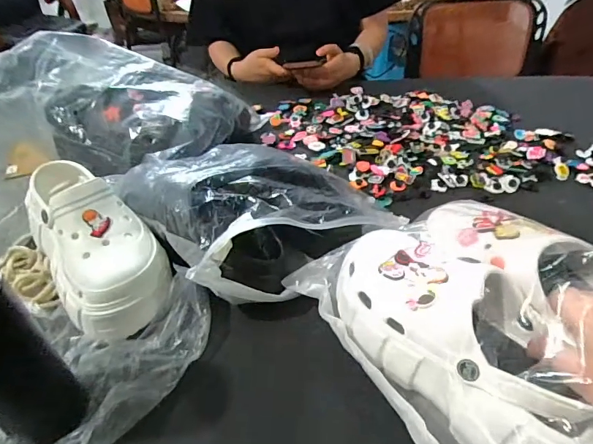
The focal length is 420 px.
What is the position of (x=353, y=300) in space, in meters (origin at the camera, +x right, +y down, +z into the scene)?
(0.053, 0.073, 0.390)

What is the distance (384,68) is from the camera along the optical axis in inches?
59.57

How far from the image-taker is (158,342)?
0.413 meters

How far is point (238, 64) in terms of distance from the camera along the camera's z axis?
0.953 m

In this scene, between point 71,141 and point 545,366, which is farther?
point 71,141

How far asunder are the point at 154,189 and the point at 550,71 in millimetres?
1752

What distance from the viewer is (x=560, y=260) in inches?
13.25

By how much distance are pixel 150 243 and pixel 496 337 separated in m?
0.335

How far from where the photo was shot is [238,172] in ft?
1.580

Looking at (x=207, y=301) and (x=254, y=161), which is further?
(x=254, y=161)

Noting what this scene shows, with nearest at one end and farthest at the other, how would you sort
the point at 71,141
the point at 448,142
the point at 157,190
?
the point at 157,190 < the point at 71,141 < the point at 448,142

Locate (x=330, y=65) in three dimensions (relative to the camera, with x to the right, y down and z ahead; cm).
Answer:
(6.7, -31.7, 84.6)

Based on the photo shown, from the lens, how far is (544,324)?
0.978ft

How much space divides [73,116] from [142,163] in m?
0.159

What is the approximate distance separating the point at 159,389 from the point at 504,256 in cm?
33.7

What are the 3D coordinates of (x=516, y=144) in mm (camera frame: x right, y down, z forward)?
(357, -127, 684)

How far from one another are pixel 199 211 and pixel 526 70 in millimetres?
1727

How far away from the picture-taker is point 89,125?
625 mm

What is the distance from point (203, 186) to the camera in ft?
1.467

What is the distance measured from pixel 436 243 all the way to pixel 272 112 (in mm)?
492

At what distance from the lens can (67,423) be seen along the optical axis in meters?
0.387

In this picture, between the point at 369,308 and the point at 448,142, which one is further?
the point at 448,142

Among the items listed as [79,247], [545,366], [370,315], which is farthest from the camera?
[79,247]
